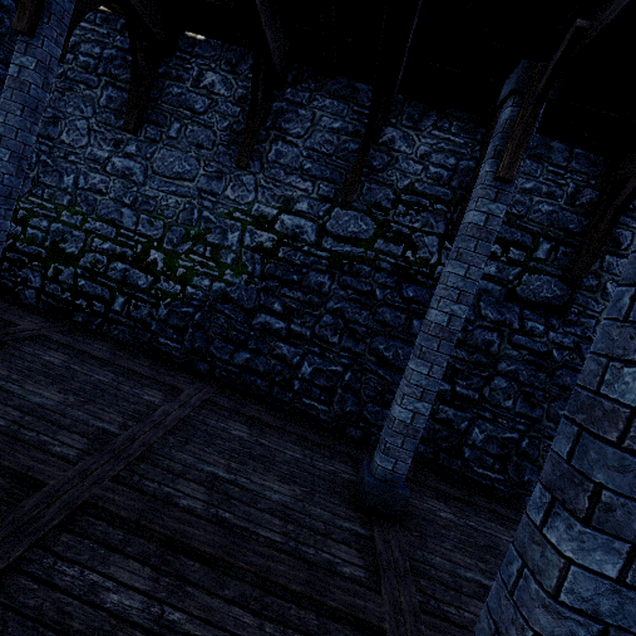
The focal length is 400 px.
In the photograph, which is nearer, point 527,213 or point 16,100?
point 16,100

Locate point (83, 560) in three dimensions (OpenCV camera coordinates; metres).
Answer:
(-1.68, 1.72, 2.88)

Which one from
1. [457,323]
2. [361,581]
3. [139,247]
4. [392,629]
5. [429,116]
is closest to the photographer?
[392,629]

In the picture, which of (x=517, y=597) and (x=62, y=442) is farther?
(x=62, y=442)

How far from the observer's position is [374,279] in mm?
7246

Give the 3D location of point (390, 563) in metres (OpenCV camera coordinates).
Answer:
(0.70, 2.39, 4.11)

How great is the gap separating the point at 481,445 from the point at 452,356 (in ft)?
4.88

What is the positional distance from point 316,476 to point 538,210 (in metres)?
5.74

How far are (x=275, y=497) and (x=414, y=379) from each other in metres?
2.07

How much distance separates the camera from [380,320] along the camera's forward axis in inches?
277

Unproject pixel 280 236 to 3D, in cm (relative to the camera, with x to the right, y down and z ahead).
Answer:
(-71, -153, 736)

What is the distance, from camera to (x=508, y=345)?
22.6ft

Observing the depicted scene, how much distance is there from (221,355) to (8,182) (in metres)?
4.16

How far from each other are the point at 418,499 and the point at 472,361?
244 centimetres

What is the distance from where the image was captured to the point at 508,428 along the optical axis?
682 cm

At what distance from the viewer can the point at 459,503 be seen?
6.13 metres

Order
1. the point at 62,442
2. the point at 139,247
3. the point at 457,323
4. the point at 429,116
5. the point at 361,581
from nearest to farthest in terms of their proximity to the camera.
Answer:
1. the point at 361,581
2. the point at 62,442
3. the point at 457,323
4. the point at 429,116
5. the point at 139,247

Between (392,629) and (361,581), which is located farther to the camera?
(361,581)

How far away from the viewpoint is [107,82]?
7297 mm

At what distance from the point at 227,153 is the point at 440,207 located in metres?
4.03

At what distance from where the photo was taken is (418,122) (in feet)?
23.1

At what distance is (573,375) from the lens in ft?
22.2

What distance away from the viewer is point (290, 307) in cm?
738
